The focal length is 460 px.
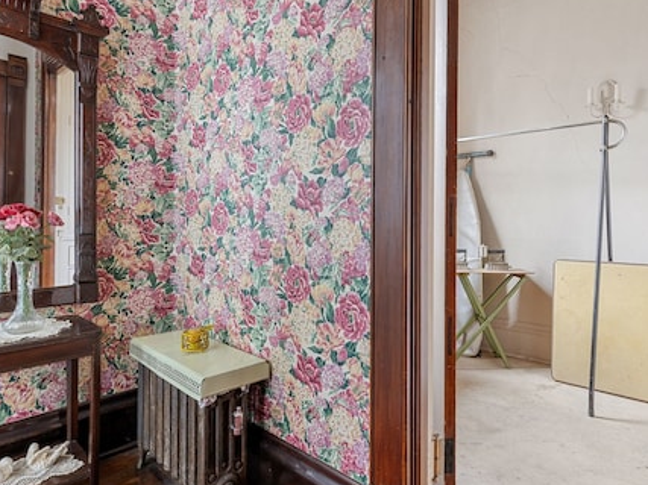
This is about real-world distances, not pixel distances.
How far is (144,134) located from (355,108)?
4.31 feet

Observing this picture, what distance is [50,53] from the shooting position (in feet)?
6.47

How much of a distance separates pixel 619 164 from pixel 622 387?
1.48 meters

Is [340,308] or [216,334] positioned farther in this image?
[216,334]

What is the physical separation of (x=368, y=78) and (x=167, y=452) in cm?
160

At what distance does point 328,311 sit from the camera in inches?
61.0

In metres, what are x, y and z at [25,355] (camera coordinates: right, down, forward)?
(-1.05, 0.39, 1.69)

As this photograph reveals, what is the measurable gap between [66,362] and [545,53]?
3670 millimetres

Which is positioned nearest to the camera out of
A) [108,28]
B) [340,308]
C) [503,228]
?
[340,308]

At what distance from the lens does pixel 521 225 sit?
3578mm

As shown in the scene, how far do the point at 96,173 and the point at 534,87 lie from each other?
3126 mm

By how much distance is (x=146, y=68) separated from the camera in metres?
2.27

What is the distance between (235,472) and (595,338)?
6.98 ft

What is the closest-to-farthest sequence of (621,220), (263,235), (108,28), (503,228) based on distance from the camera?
(263,235)
(108,28)
(621,220)
(503,228)

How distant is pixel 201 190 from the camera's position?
7.18 feet

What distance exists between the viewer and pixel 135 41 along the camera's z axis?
7.31 ft

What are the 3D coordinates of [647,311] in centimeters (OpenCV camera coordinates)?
(198, 42, 270)

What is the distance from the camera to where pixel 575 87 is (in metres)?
3.21

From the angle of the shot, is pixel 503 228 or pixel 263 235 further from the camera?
pixel 503 228

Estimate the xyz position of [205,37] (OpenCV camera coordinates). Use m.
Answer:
(-0.55, -0.97, 2.12)

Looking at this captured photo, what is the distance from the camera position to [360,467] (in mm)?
1469

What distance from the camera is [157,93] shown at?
90.9 inches

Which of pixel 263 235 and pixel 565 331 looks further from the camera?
pixel 565 331
